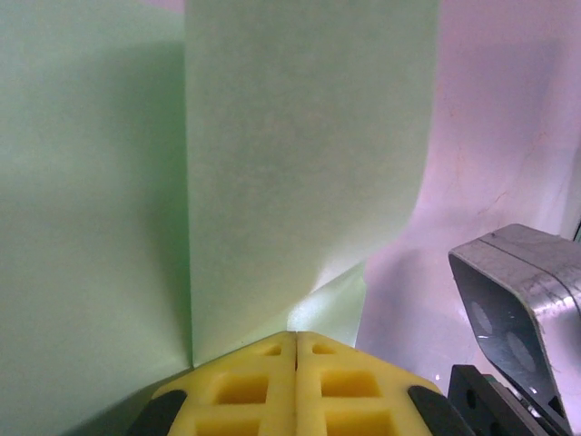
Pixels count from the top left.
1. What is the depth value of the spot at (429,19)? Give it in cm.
10
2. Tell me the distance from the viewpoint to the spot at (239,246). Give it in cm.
7
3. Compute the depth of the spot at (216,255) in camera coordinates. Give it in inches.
3
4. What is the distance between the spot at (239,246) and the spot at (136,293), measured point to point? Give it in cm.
2
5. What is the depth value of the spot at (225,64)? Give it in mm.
61
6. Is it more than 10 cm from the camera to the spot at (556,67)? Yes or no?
Yes
